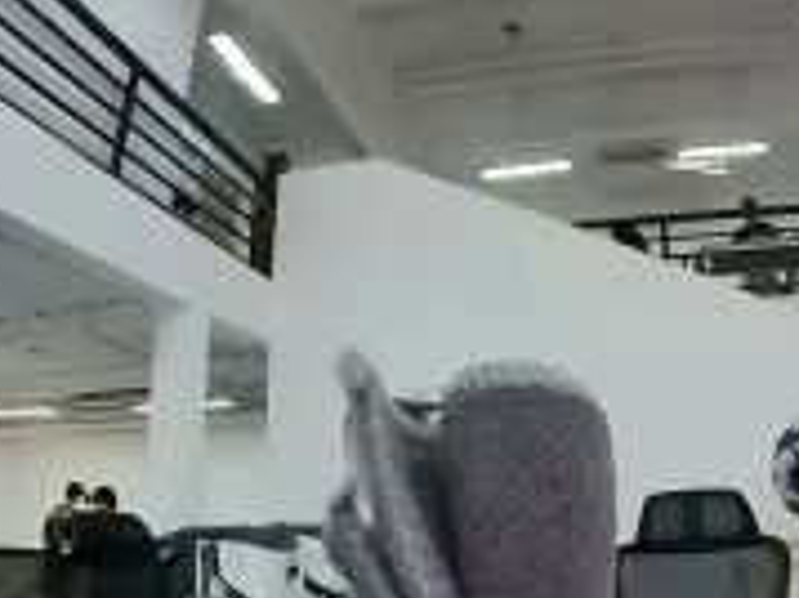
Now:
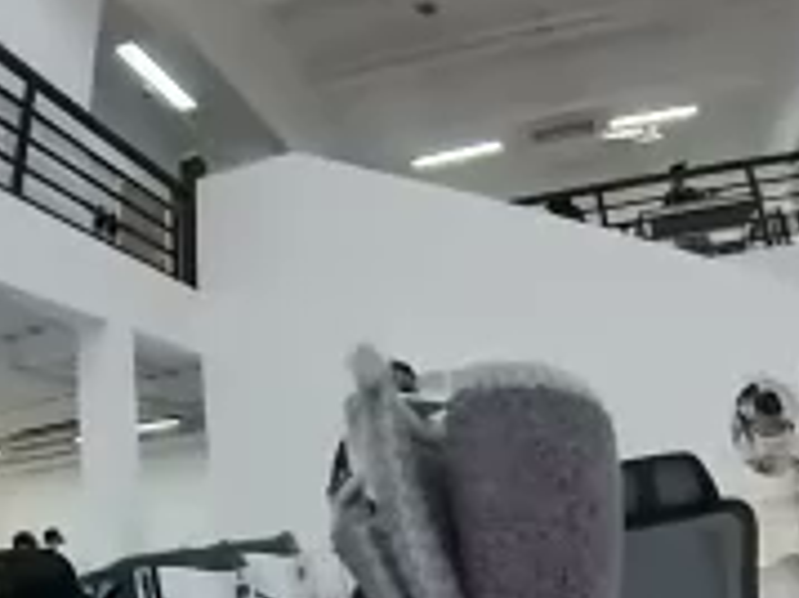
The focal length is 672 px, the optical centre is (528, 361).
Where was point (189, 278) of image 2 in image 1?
[265, 268]
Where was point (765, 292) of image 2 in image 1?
out of view
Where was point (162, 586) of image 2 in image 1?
[219, 558]
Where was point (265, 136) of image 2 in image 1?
[345, 137]
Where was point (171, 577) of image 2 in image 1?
[228, 551]
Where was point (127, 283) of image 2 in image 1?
[207, 267]
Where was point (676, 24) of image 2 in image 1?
[753, 64]
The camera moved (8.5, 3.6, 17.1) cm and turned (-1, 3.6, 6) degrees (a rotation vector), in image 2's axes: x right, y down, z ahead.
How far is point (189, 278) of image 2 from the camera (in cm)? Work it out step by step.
Match in image 1: (265, 268)
Lens distortion: too large to triangulate
Depth by eye ≈ 444.1 cm
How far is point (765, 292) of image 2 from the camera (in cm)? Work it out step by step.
Match in image 1: out of view, so can't triangulate
Depth by eye ≈ 409.9 cm
